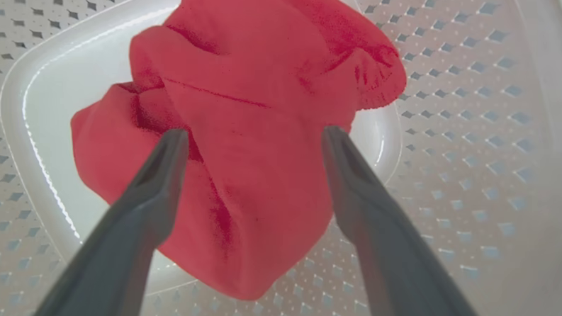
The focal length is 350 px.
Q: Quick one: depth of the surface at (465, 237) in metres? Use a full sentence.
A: The camera sees the surface at (465, 237) at a depth of 0.191 meters.
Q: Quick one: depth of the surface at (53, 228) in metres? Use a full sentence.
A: The camera sees the surface at (53, 228) at a depth of 0.219 meters.
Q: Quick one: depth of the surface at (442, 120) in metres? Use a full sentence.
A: The camera sees the surface at (442, 120) at a depth of 0.229 meters.
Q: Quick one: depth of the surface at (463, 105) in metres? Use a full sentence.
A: The camera sees the surface at (463, 105) at a depth of 0.210 meters.
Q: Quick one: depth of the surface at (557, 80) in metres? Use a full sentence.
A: The camera sees the surface at (557, 80) at a depth of 0.151 meters.
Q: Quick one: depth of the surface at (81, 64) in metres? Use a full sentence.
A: The camera sees the surface at (81, 64) at a depth of 0.230 meters.
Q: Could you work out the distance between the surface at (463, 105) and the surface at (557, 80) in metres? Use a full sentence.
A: The distance of the surface at (463, 105) from the surface at (557, 80) is about 0.060 meters.
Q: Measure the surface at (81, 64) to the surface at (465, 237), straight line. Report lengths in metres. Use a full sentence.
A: The vector from the surface at (81, 64) to the surface at (465, 237) has a length of 0.258 meters.
